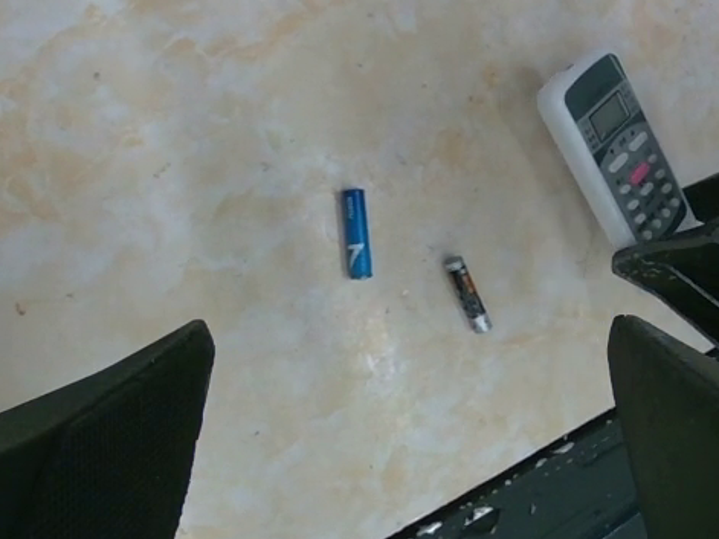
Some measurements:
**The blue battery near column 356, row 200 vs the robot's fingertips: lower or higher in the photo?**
Higher.

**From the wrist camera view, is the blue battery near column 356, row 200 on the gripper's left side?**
Yep.

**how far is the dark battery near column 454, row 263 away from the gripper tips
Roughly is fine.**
189 millimeters.

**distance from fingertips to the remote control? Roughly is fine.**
210 millimeters.

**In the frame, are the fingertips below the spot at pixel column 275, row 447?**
Nope.

